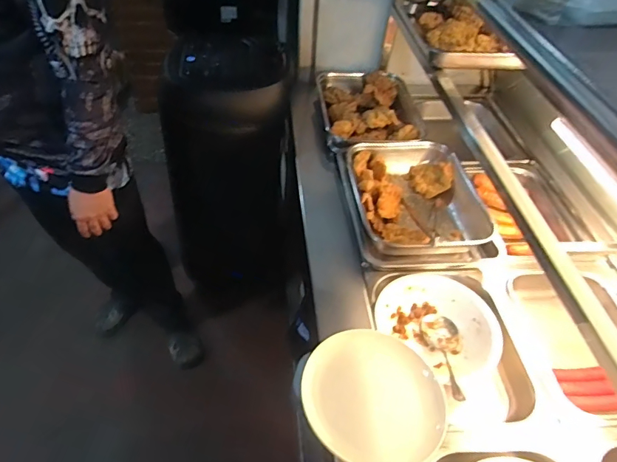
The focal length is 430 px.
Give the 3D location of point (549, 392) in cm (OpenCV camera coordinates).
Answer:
(40.8, 27.6, 76.8)

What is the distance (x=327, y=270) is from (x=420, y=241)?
203 mm

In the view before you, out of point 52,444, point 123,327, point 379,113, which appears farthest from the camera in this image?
point 123,327

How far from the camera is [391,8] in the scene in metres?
1.199

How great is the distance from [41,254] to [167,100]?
0.910m

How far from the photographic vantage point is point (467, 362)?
831 millimetres

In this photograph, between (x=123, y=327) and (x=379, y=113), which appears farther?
(x=123, y=327)

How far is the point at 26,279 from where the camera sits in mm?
1612

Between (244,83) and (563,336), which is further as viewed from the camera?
(244,83)

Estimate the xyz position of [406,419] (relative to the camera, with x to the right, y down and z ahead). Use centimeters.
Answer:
(14.8, 29.0, 67.2)

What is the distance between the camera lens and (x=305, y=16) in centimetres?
124.9

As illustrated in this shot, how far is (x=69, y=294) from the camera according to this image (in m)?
1.583

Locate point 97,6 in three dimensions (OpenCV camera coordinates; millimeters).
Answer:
(-393, -420, 770)

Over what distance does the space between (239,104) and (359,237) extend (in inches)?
23.77

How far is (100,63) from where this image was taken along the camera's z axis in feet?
2.692

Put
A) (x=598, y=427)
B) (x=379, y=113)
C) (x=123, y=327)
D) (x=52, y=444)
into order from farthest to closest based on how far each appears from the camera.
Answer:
(x=123, y=327) > (x=52, y=444) > (x=379, y=113) > (x=598, y=427)

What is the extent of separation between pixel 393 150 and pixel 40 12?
0.822 meters

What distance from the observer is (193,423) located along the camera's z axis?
145.9 cm

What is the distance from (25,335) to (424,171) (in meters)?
1.497

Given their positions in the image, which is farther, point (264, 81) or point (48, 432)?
point (48, 432)

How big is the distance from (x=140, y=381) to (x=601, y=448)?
4.466 ft

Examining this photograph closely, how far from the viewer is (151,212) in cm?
171.7

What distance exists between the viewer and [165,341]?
5.152 feet
